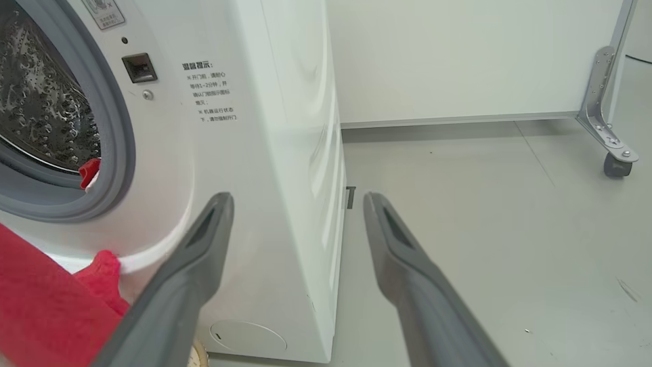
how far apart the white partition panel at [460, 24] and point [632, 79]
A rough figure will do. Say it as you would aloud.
seventy-eight centimetres
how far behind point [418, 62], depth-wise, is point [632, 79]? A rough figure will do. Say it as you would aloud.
thirty-two centimetres
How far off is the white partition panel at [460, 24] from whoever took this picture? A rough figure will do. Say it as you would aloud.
seventy-eight centimetres
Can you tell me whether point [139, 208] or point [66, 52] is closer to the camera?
point [66, 52]
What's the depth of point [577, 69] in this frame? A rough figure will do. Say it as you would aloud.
eighty-two centimetres
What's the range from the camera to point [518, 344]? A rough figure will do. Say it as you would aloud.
fifty-two centimetres
